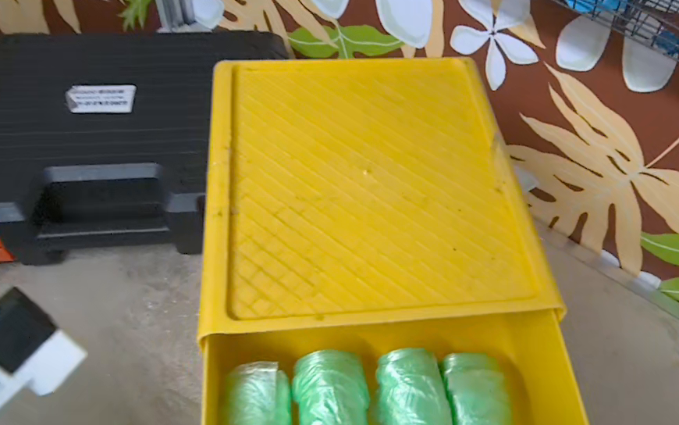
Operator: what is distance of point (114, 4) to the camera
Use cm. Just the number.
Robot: 79.2
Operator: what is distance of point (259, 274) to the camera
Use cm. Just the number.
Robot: 27.3
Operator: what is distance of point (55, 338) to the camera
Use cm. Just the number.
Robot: 27.6
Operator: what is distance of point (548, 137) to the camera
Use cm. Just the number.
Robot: 56.9
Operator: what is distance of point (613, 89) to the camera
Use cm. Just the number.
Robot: 50.2
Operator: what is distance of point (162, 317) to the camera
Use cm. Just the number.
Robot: 50.7
